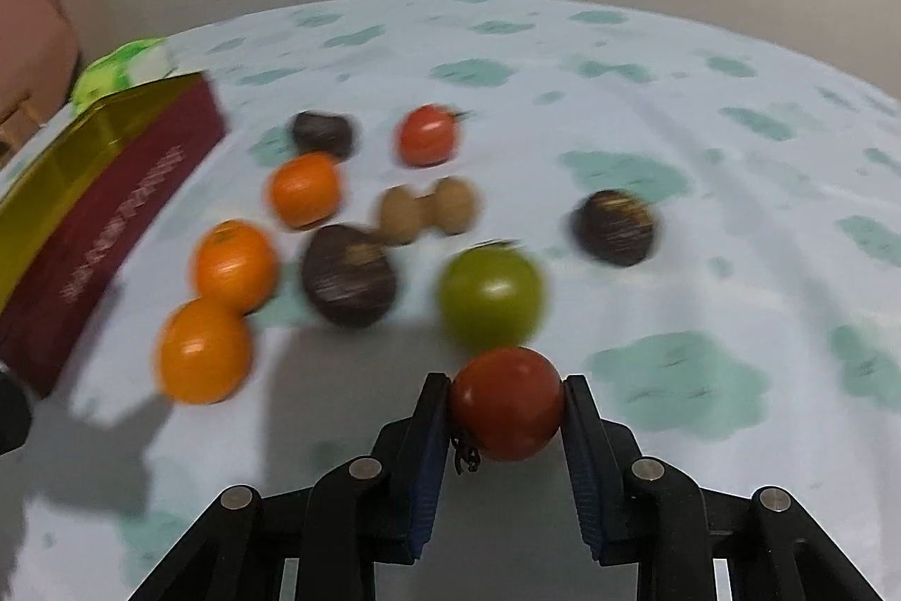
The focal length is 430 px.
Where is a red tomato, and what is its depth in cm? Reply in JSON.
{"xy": [506, 403], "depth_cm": 10.4}
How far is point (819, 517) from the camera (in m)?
0.11
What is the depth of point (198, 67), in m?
0.37
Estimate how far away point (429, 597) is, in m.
0.10
